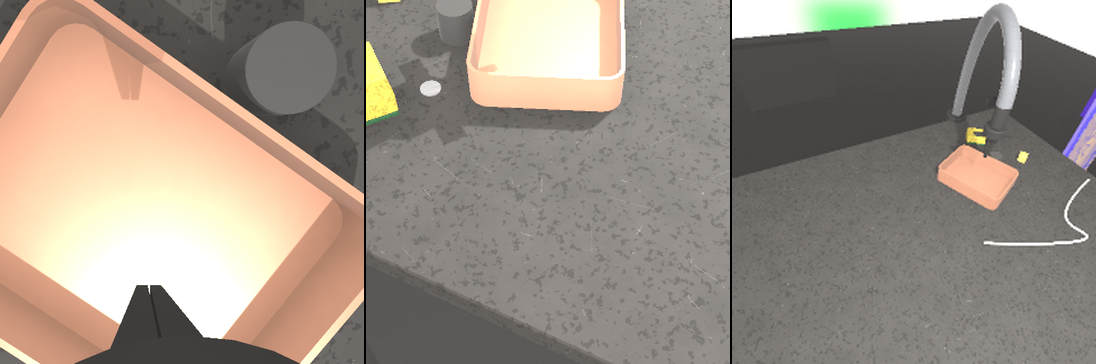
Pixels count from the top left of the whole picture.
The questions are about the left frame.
How far forward must the end effector still travel before its fingertips draw even with the bin at <127, 203>? Answer in a sentence. -> Along the gripper's pointing direction, the bin at <127, 203> lies ahead of the fingertips by 101 millimeters.
How far away along the pointing direction is the cylinder at <282, 70> from the gripper fingertips? Answer in a sentence. -> The gripper's remaining advance to be level with the cylinder at <282, 70> is 54 millimeters.
Does the end effector have to travel left to line up with the cylinder at <282, 70>? (yes/no) -> No.
Vertical misalignment, gripper frame, to the cylinder at <282, 70>: how much and which way? Answer in a sentence. -> In gripper coordinates, the vertical delta from the gripper's pointing axis to the cylinder at <282, 70> is 90 millimeters up.
Which way, and how far, should the hand shift sideways to be centered on the bin at <127, 203>? Answer in a sentence. -> The left-right offset of the bin at <127, 203> with respect to the end effector is 7 millimeters to the left.
How far above or below the gripper's pointing line does the bin at <127, 203> sit in the in-hand camera? Answer in a sentence. -> Viewed through the wrist-mounted camera, the bin at <127, 203> is displaced vertically from the gripper's boresight by 15 millimeters up.
